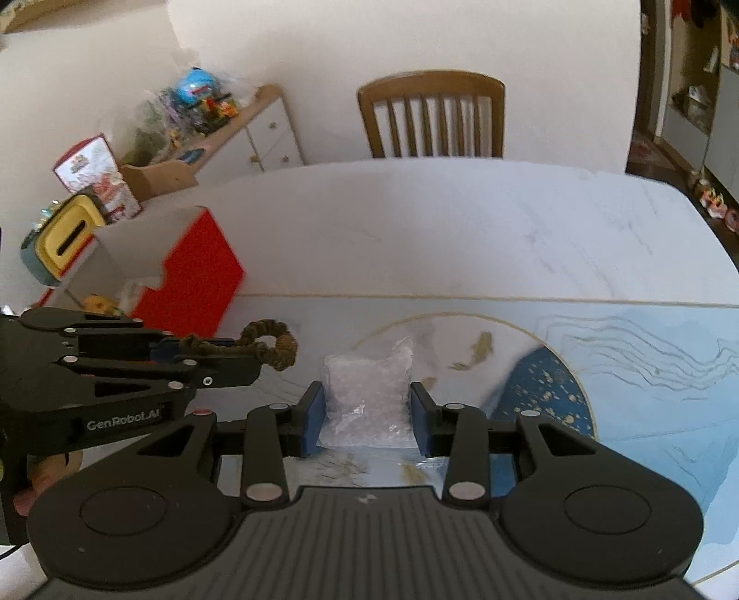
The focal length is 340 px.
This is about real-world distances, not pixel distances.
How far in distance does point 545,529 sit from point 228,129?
1.038 metres

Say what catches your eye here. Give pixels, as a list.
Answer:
- scrunchie (272, 343)

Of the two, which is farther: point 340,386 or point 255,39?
point 255,39

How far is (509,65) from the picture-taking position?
32.86 inches

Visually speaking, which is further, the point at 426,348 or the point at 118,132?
the point at 118,132

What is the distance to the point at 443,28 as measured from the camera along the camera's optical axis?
0.788m

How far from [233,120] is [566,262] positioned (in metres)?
0.986

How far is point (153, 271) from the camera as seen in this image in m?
0.455

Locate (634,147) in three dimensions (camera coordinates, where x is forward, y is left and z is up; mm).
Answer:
(1791, -2004, 1202)

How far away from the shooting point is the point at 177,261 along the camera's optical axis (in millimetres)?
305

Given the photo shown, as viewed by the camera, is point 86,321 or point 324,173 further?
point 324,173

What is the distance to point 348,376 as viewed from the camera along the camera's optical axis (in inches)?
5.45

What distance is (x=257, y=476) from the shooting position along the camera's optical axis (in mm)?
61

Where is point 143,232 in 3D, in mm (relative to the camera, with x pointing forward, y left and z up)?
(397, 307, 104)

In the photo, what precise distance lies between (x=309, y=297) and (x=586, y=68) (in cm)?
116.5

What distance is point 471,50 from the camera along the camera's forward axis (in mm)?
828

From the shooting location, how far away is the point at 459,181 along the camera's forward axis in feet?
1.524

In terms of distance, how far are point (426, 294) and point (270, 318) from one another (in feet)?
0.549
